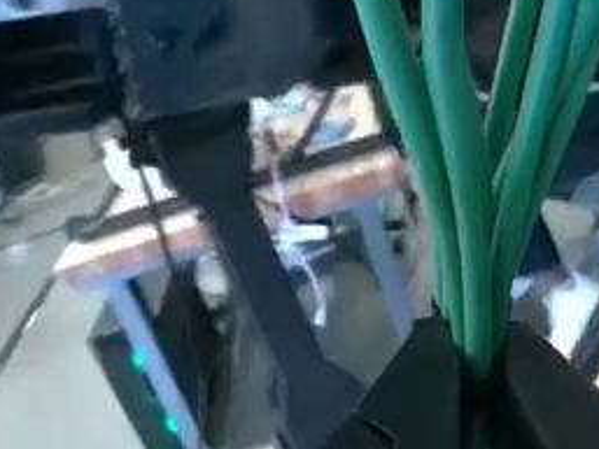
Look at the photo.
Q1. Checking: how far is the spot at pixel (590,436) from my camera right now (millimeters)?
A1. 68 mm

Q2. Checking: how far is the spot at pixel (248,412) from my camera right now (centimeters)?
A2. 221.0 cm

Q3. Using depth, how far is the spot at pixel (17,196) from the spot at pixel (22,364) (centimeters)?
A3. 255.7 cm

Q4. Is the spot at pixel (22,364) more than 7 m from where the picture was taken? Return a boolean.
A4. False

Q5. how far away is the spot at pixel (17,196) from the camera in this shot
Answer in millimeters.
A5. 5775 mm

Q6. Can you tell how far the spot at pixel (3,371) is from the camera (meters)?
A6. 3.473 m

